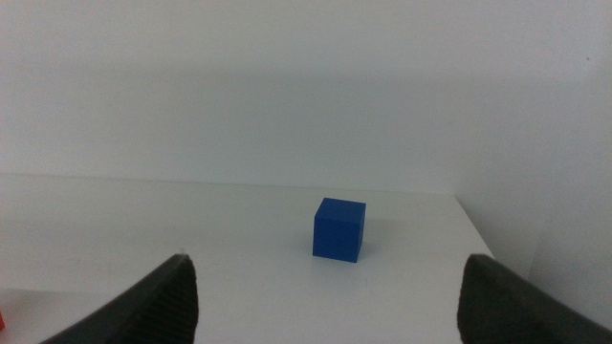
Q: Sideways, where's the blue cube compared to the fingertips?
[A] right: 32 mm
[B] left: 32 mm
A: [A] right: 32 mm
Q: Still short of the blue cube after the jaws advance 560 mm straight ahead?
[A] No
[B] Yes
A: [A] No
